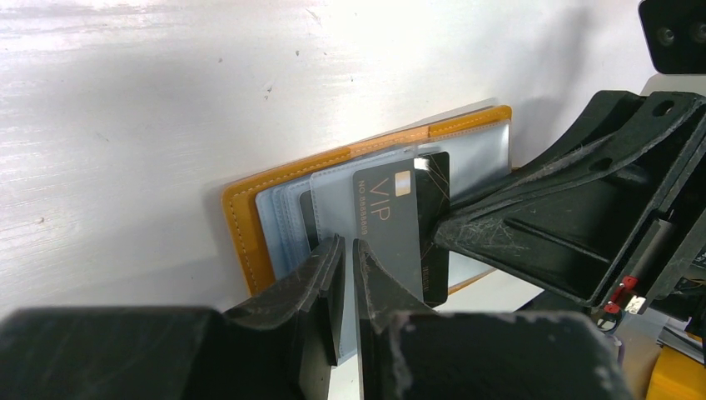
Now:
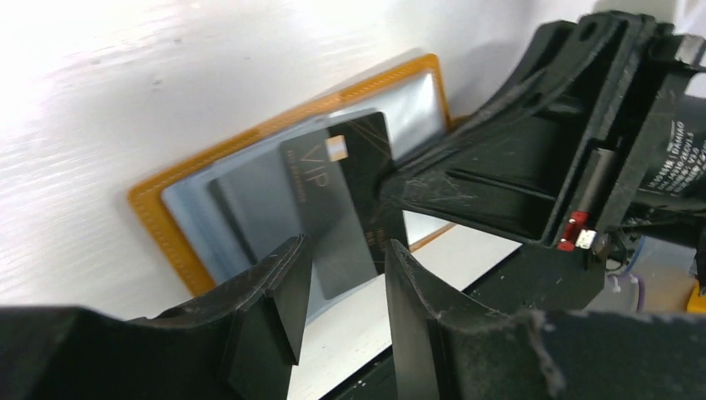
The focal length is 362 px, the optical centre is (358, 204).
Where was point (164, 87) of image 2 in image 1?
[276, 94]
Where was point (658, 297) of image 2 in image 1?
[630, 362]
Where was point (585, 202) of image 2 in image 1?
[637, 268]
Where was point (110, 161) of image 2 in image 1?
[210, 160]
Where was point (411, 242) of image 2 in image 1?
[452, 283]
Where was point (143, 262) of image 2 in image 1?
[214, 268]
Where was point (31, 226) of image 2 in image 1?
[120, 215]
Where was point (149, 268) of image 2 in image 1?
[218, 276]
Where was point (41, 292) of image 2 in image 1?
[111, 288]
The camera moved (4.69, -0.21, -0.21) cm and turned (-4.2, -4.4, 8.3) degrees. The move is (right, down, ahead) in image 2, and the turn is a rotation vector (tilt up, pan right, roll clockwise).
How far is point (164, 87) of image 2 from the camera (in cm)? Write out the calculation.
In image 1: (276, 94)
Lens distortion: small
With the camera's turn undone = (276, 94) rotated by (4.2, 4.4, -8.3) degrees = (286, 78)
Parallax in x = 286 − 164 = 122 px
Pixels from centre = 286 − 358 = -72 px
Depth = (focal length × move right − pixels from centre × move ahead) ÷ parallax = (362 × 4.69 − (-72) × (-0.21)) ÷ 122 = (1697.78 − 15.12) ÷ 122 = 1682.66 ÷ 122 = 13.8 cm
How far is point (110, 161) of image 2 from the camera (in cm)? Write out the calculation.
In image 1: (210, 160)
Lens distortion: small
With the camera's turn undone = (210, 160) rotated by (4.2, 4.4, -8.3) degrees = (234, 154)
Parallax in x = 234 − 110 = 124 px
Pixels from centre = 234 − 358 = -124 px
Depth = (focal length × move right − pixels from centre × move ahead) ÷ parallax = (362 × 4.69 − (-124) × (-0.21)) ÷ 124 = (1697.78 − 26.04) ÷ 124 = 1671.74 ÷ 124 = 13.5 cm
